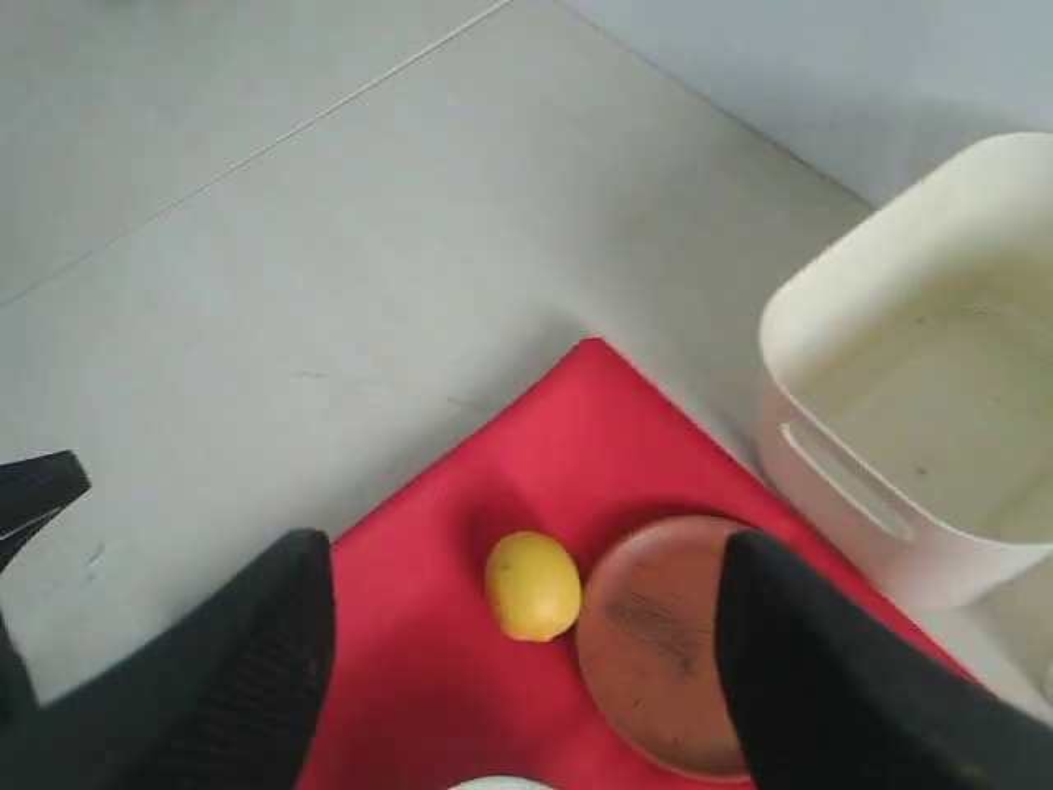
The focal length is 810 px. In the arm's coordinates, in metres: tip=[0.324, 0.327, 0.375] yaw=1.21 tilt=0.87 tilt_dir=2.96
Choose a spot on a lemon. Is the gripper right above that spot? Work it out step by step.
Lemon: at (530, 583)
Spot straight below the gripper: (655, 745)
Offset right in the picture ≈ -0.064 m
Offset up in the picture ≈ 0.083 m
Picture right, in the arm's axes = (cos(yaw), sin(yaw)) = (cos(1.21), sin(1.21)) = (0.353, 0.936)
Picture up, in the arm's axes = (-sin(yaw), cos(yaw)) = (-0.936, 0.353)
Move = offset right × picture right + offset up × picture up = -0.064 × (0.353, 0.936) + 0.083 × (-0.936, 0.353) = (-0.100, -0.031) m
New position = tip + move = (0.324, 0.327) + (-0.100, -0.031) = (0.224, 0.296) m
Distance to move = √((-0.100)² + (-0.031)²) = 0.105 m
Lined up (within 0.02 m)? 0.105 ≥ 0.02, so no
